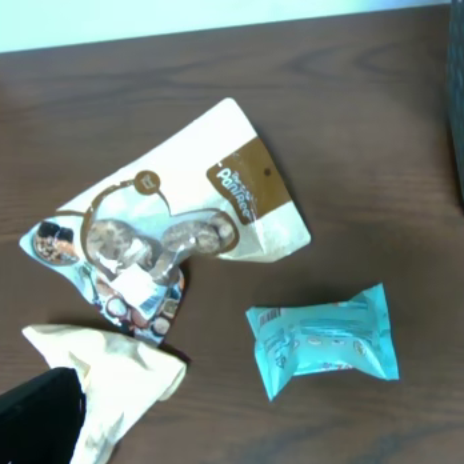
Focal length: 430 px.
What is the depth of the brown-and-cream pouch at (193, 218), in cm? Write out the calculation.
Physical size ≈ 21.3 cm
Opposite edges: (81, 295), (274, 164)
Size in the image = √((274 - 81)² + (295 - 164)²) = 233 px
Depth = focal length · physical size / size in the image = 430 · 21.3 / 233 = 39.3 cm
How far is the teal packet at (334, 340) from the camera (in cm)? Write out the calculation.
Physical size ≈ 11.5 cm
Opposite edges: (255, 356), (391, 330)
Size in the image = √((391 - 255)² + (356 - 330)²) = 138 px
Depth = focal length · physical size / size in the image = 430 · 11.5 / 138 = 35.8 cm
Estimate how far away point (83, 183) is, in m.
0.522
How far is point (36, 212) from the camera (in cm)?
51.2
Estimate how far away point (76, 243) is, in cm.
38.3
